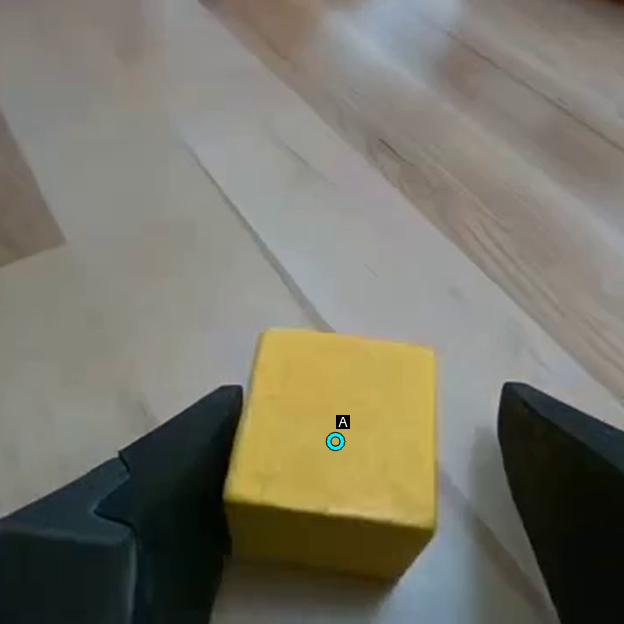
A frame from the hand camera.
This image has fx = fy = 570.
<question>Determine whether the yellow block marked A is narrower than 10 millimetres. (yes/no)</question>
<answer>No.</answer>
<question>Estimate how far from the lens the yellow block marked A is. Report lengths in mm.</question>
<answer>85 millimetres.</answer>
